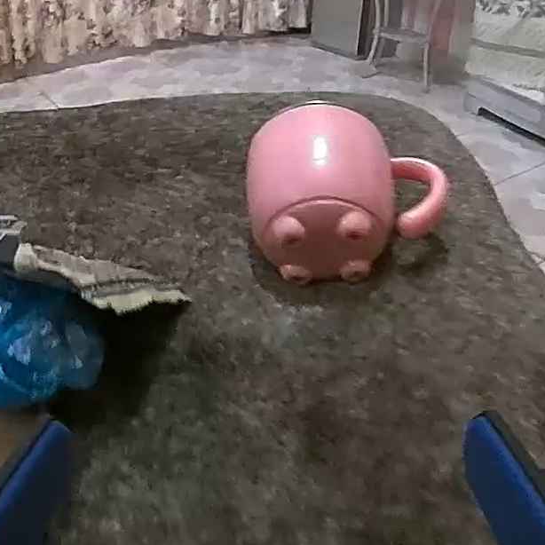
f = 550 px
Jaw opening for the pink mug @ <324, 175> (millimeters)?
80mm

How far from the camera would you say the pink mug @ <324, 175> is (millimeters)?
249mm

